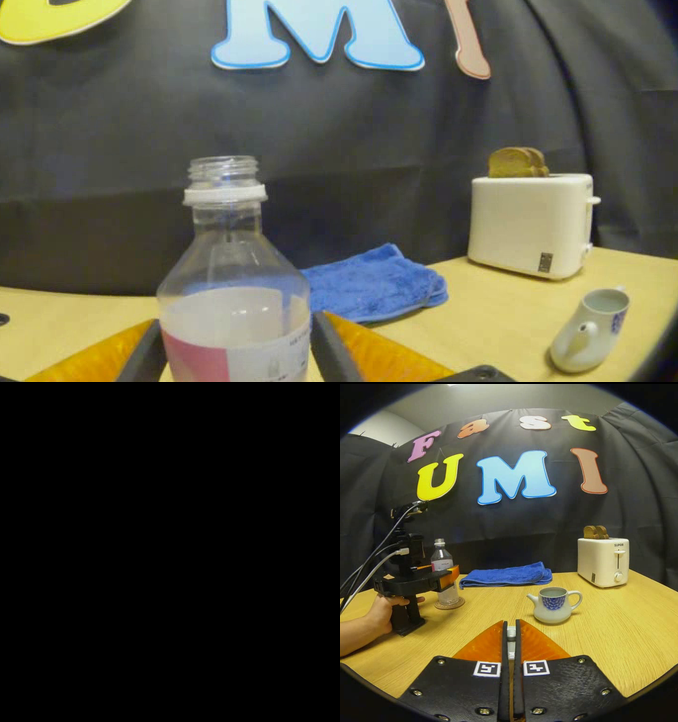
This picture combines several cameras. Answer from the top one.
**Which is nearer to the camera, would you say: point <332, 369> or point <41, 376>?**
Point <41, 376> is nearer the lens.

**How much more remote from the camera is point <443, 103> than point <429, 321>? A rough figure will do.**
My estimate is 245mm.

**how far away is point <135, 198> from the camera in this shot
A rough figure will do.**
The camera is 391mm from point <135, 198>.

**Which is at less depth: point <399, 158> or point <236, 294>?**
Point <236, 294>, I think.

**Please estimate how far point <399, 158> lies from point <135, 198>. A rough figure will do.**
The distance is about 453mm.

